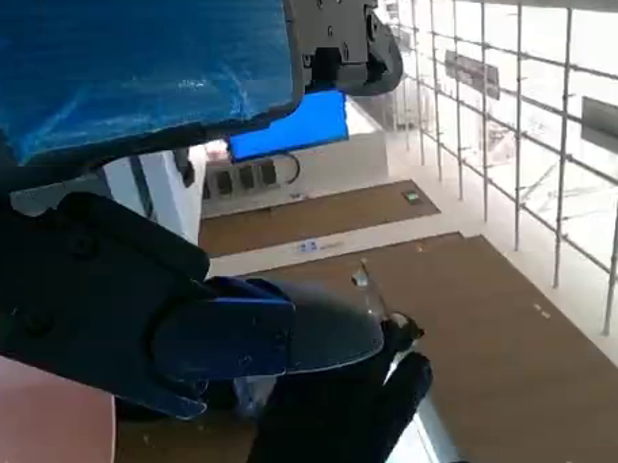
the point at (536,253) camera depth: 3.90 meters
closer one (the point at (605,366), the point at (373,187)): the point at (605,366)
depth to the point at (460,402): 2.72 meters
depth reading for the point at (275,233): 4.68 meters
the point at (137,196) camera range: 1.25 meters
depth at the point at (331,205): 4.96 meters
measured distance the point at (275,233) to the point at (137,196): 3.44 meters
